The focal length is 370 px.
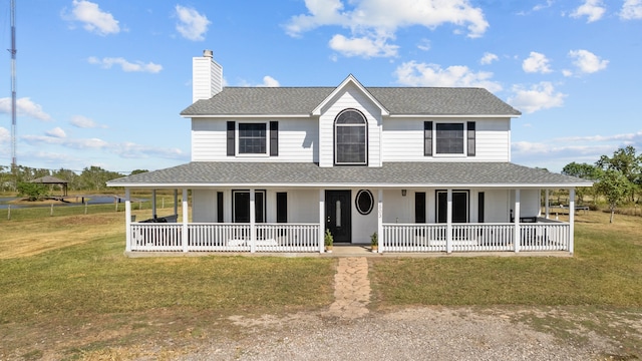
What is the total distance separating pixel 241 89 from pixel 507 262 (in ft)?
51.1

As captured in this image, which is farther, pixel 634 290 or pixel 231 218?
pixel 231 218

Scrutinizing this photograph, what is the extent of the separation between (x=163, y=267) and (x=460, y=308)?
32.6 ft

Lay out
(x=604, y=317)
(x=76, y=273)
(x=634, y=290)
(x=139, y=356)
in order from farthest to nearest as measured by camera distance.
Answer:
(x=76, y=273)
(x=634, y=290)
(x=604, y=317)
(x=139, y=356)

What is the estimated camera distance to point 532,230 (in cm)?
1521

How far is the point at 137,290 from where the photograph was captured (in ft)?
33.9

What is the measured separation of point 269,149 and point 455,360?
12.9 meters

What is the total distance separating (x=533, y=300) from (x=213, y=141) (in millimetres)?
14196

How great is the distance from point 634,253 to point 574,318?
10569 mm

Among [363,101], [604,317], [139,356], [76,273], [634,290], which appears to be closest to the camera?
[139,356]

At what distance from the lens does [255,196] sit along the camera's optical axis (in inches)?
651

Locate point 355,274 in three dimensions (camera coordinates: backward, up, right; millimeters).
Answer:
(-12031, -3090, 1140)

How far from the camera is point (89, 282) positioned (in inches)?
439

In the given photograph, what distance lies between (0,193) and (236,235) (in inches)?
2688

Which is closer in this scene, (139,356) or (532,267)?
(139,356)

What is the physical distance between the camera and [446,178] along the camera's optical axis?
48.2ft

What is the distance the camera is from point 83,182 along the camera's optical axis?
70.5 meters

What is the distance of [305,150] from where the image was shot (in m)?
17.3

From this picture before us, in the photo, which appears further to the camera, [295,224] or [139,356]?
[295,224]

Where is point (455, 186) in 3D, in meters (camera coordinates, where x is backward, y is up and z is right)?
(-14.12, -0.21, 5.22)

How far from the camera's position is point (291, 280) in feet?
37.2

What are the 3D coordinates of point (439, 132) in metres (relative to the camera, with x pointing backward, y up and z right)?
(-17.36, 2.27, 5.65)

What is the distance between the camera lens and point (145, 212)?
3512 centimetres
